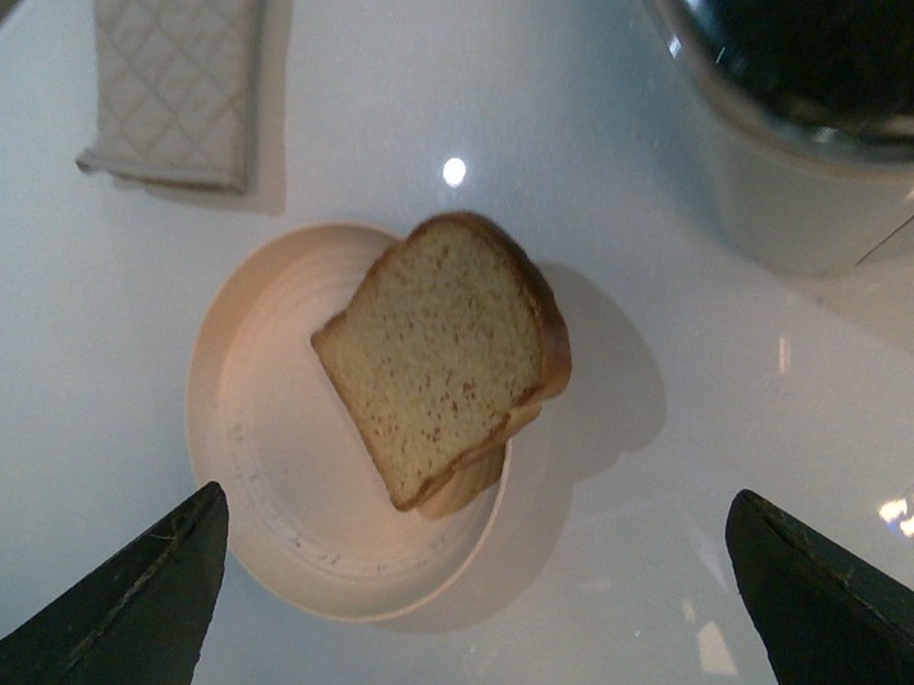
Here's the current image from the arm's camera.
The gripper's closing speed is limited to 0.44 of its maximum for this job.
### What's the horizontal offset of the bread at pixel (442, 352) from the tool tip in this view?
0.1 centimeters to the left

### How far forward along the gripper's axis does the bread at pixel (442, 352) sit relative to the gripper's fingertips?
~17.7 centimeters

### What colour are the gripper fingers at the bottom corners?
The gripper fingers are black.

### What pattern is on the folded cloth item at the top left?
It has a quilted diamond pattern.

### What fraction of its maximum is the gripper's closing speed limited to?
0.44 of its maximum.

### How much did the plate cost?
Can't tell from the photo.

